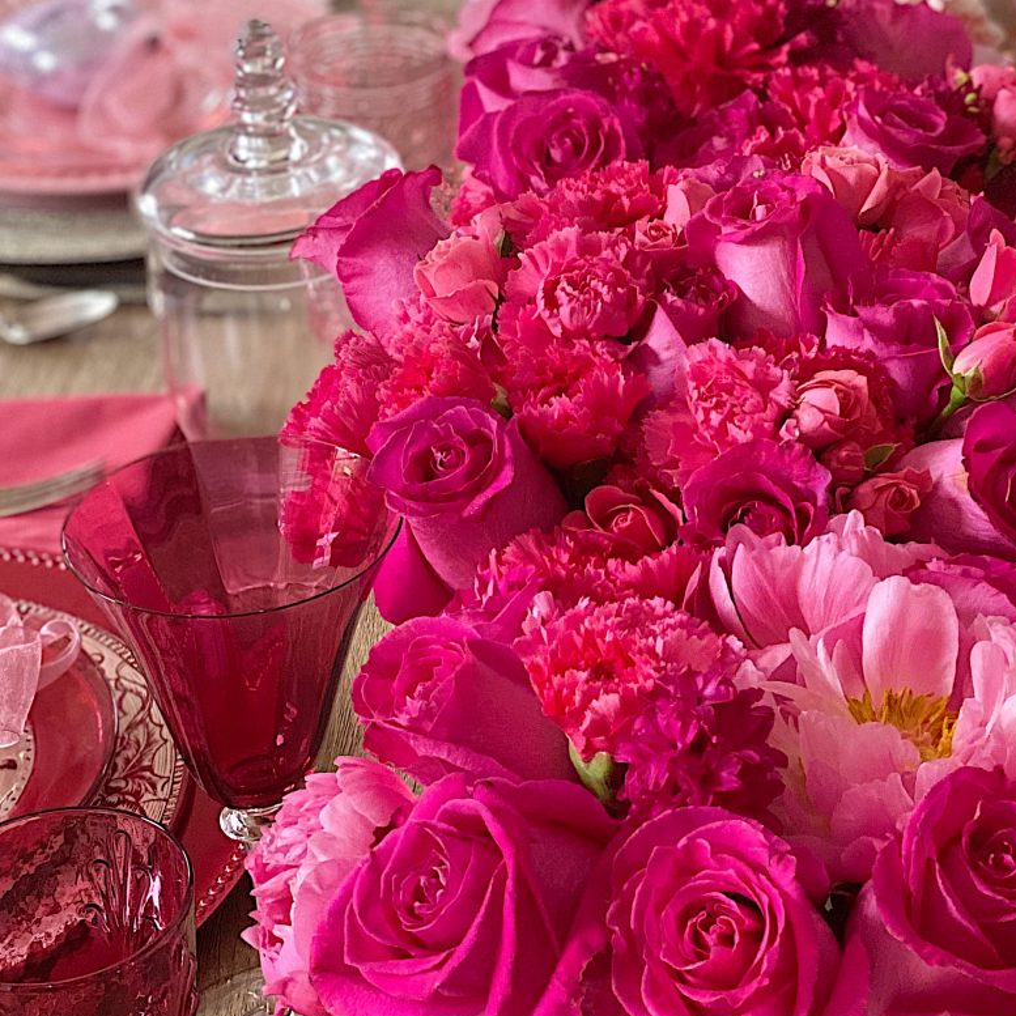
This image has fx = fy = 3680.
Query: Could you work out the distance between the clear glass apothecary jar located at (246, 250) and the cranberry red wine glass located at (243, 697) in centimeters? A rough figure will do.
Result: 34 cm.
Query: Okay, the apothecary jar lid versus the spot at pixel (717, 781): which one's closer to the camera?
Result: The spot at pixel (717, 781).
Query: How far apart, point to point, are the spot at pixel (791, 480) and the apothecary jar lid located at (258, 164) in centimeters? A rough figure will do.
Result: 44 cm.
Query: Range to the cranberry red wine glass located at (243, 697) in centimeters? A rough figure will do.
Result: 111 cm.
